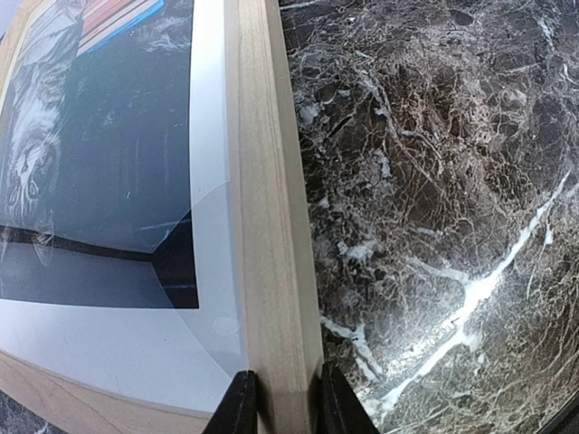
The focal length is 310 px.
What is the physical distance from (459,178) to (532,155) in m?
0.056

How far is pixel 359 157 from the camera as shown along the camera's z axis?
0.517ft

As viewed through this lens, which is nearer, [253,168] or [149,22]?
[253,168]

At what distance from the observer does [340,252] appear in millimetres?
153

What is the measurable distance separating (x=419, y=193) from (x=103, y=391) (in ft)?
0.635

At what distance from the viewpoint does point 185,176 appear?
0.426 ft

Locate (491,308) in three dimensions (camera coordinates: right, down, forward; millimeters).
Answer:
(111, 48, 133)

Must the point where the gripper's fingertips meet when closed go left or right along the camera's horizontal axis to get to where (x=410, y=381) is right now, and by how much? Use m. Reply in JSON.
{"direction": "right", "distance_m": 0.064}

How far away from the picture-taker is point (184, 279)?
0.405ft

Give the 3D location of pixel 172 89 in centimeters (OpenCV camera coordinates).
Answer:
(-5.4, -6.4, 13.9)

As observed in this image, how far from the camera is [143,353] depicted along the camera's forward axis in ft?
0.403

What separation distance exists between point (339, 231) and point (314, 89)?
82mm

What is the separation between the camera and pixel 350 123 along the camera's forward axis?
161 mm

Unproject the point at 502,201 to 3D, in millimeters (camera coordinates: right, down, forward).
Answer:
(121, -9, 140)

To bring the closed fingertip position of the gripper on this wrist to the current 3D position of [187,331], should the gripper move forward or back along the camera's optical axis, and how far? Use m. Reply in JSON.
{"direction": "forward", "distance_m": 0.027}

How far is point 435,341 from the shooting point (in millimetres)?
137

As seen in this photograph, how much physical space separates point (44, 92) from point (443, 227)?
28.5cm

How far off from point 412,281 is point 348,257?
3.5cm

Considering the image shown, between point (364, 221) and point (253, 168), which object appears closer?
point (253, 168)

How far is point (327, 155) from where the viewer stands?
0.161m

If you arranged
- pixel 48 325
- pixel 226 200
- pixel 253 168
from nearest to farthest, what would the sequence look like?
pixel 253 168 → pixel 226 200 → pixel 48 325

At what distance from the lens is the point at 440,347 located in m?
0.136

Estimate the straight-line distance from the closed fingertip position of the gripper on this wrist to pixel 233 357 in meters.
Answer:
0.028

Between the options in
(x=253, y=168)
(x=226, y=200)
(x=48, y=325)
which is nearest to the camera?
(x=253, y=168)

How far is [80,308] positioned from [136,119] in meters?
0.104

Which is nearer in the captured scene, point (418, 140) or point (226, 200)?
point (226, 200)

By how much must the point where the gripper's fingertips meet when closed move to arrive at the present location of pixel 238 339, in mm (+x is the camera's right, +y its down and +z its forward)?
(-19, -7, 20)
